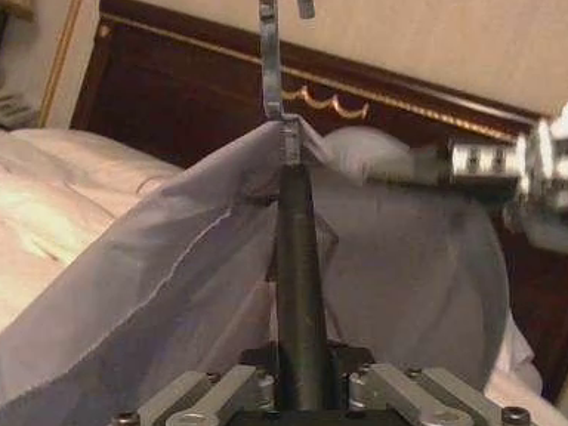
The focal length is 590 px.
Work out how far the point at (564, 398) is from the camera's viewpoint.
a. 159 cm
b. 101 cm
a
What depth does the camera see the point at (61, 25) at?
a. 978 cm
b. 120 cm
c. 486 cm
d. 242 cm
d
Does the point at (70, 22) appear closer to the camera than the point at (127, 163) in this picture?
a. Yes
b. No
b
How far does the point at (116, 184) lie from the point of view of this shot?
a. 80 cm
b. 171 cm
b
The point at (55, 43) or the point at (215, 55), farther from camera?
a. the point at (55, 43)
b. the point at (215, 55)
a
